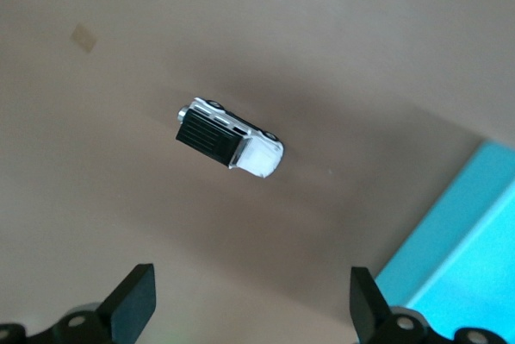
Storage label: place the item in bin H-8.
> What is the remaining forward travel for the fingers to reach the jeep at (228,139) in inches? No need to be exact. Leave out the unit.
8
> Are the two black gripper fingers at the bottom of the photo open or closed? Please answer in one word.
Open
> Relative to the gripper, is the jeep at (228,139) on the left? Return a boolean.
true
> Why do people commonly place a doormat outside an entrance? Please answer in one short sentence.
It allows visitors to wipe dirt from their shoes before entering.
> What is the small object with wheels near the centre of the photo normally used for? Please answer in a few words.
Playing with, as a toy
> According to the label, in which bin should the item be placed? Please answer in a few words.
Bin H-8
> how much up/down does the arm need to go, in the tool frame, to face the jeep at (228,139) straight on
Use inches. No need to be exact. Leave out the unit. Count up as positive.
2
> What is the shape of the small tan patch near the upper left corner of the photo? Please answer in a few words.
Roughly square
